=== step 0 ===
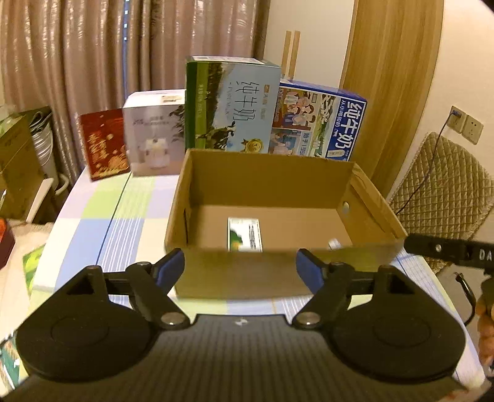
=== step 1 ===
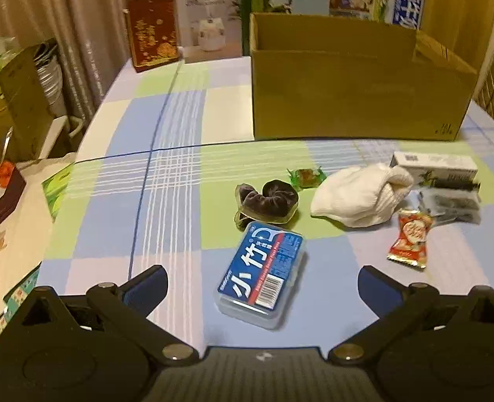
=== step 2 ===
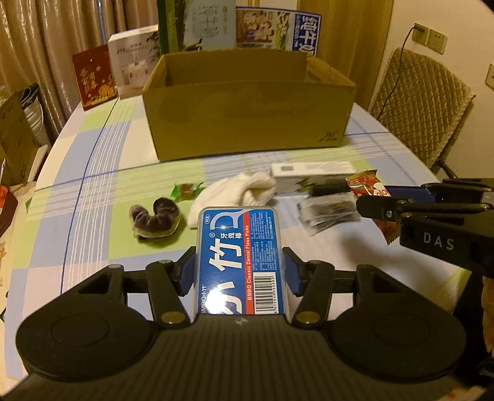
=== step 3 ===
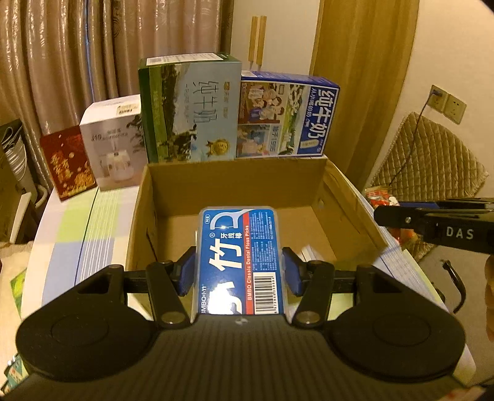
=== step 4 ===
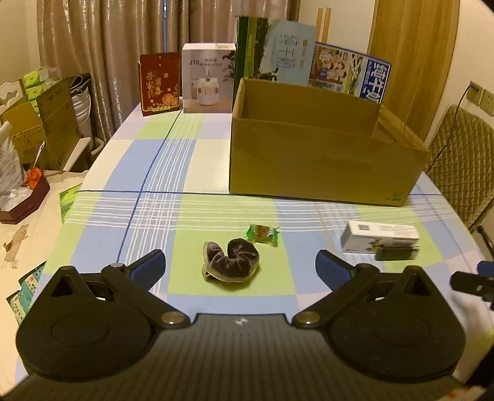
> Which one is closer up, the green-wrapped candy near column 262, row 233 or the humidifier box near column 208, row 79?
green-wrapped candy
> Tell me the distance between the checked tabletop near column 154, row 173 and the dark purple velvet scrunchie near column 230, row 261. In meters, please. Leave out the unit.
0.241
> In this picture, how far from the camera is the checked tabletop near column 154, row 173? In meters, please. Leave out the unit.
0.393
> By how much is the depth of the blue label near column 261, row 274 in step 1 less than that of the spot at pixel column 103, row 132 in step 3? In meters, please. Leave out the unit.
0.167
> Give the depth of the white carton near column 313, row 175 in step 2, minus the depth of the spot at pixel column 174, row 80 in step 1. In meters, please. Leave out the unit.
-0.244
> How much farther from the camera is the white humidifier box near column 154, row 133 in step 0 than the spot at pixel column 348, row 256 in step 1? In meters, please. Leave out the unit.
0.199
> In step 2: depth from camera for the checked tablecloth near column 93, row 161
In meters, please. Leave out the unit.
0.371
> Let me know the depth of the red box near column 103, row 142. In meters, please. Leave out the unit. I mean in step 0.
0.450
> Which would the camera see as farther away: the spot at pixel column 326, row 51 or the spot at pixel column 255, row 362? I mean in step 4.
spot at pixel column 326, row 51
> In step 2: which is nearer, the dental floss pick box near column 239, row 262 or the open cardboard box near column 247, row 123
dental floss pick box
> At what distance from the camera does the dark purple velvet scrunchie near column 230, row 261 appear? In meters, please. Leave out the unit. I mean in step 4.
0.232
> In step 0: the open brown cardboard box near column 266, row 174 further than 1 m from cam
No.
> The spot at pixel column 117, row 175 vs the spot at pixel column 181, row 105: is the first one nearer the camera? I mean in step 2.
No.
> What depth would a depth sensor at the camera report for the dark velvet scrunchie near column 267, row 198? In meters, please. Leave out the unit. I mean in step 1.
0.271
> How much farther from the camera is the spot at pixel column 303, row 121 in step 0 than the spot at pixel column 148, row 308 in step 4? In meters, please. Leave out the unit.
0.503
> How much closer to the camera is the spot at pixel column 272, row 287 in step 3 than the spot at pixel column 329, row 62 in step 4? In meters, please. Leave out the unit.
0.427
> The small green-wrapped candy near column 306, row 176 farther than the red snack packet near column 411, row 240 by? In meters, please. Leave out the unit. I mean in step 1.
0.073
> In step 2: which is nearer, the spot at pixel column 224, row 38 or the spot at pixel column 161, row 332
spot at pixel column 161, row 332
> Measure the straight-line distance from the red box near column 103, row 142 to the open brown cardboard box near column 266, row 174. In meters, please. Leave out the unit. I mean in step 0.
0.369
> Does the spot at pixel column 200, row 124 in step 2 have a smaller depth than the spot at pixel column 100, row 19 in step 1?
Yes.
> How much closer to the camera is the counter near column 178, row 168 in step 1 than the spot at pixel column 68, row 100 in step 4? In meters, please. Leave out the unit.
0.554
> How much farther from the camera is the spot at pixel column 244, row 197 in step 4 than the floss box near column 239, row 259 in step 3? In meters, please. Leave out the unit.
0.237
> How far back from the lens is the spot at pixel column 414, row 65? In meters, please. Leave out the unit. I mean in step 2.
0.605
